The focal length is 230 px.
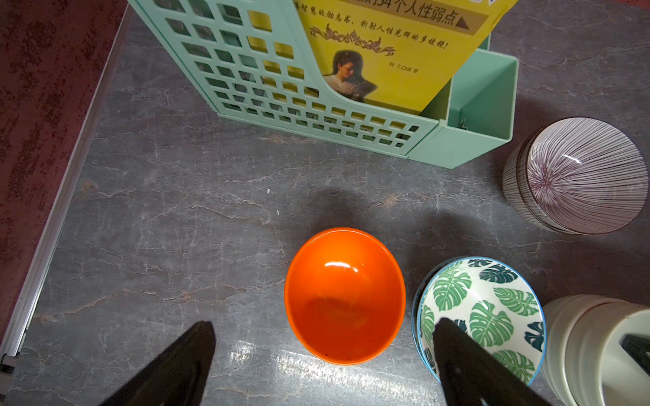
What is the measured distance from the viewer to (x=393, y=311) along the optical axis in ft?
0.693

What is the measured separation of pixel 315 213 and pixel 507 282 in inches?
8.40

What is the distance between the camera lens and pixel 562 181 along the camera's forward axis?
26.9 cm

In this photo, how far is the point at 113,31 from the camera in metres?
0.359

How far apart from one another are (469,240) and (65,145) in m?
0.571

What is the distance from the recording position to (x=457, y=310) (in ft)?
0.845

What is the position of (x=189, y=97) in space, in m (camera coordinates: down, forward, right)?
(-0.129, 0.303, -0.177)

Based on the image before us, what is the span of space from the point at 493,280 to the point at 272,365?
0.847 ft

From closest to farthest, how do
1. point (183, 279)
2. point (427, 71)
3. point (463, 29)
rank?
point (463, 29), point (427, 71), point (183, 279)

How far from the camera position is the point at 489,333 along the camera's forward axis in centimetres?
24.8

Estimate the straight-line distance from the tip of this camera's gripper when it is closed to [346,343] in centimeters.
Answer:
14.4

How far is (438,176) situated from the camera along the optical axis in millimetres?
298

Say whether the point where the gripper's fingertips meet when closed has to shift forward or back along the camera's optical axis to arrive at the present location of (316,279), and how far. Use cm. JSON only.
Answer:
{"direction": "forward", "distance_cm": 15.1}

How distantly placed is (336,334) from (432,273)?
11.1cm

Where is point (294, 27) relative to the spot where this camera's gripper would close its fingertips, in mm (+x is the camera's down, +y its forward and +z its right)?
(-157, 54, -19)

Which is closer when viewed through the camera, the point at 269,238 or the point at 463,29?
the point at 463,29

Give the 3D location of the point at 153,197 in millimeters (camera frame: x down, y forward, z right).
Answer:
(-5, 285, -211)

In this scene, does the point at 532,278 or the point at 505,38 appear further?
the point at 505,38

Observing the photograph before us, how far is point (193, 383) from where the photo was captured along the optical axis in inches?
3.24

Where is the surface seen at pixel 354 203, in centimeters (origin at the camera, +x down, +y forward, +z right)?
(0.3, 29.1, 4.1)

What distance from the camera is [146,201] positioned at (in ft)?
0.932

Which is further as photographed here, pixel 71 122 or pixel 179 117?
pixel 71 122

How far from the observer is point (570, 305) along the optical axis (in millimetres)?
232

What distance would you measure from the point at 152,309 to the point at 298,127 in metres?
0.267

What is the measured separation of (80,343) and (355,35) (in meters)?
0.413

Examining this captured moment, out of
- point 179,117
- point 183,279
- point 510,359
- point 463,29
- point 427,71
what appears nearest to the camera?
point 463,29

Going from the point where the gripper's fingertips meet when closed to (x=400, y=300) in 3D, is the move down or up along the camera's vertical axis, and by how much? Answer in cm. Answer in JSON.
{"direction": "down", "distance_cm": 3.5}
